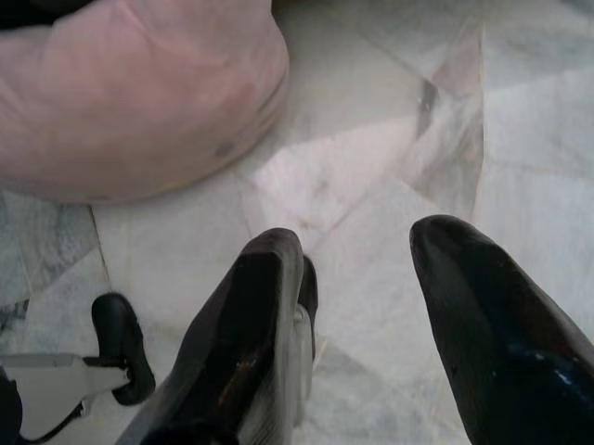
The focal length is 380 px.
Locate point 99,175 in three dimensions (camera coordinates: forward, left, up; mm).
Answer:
(424, 223, 44)

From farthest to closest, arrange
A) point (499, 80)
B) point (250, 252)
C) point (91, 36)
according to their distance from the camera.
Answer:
point (499, 80)
point (91, 36)
point (250, 252)

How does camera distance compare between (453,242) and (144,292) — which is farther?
(144,292)

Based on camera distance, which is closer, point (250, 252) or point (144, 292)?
point (250, 252)

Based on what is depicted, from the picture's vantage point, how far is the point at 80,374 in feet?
1.459

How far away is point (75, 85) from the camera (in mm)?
336

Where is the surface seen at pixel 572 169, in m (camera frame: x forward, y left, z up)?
(0.631, -0.467, 0.076)

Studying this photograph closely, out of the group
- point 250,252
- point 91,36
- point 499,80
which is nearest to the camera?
point 250,252

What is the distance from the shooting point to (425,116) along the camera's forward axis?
632 mm

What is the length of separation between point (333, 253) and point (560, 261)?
383 mm

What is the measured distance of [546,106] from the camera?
0.623 m

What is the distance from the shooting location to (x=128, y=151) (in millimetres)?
401

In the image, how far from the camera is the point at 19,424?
348 mm

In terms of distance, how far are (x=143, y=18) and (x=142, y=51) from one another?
1.05 inches

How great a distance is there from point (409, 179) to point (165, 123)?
41.3cm

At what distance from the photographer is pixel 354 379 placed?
634 millimetres

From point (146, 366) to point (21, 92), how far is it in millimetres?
485

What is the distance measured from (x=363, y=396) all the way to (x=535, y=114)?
1.827 ft

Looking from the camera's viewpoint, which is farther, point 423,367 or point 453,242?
point 423,367

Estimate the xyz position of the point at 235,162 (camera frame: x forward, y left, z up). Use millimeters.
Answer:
(637, 104, 88)

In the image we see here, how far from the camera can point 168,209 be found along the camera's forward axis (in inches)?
25.37

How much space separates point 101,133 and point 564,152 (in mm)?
699

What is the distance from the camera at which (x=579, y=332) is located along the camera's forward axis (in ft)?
0.201
